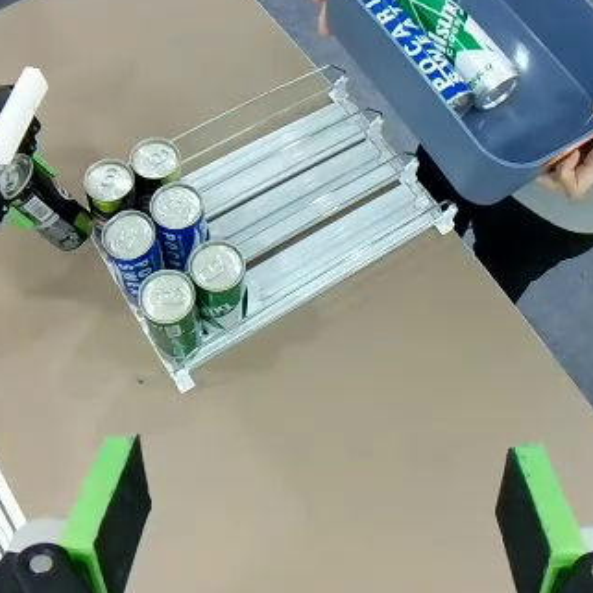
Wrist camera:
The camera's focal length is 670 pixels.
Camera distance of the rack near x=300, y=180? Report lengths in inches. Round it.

32in

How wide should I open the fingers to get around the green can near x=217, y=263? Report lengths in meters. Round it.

0.05m

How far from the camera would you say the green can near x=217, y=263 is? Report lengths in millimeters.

607mm

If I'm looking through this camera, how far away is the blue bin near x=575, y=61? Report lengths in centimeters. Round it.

60cm

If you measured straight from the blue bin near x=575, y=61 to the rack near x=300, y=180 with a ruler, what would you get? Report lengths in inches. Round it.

14in

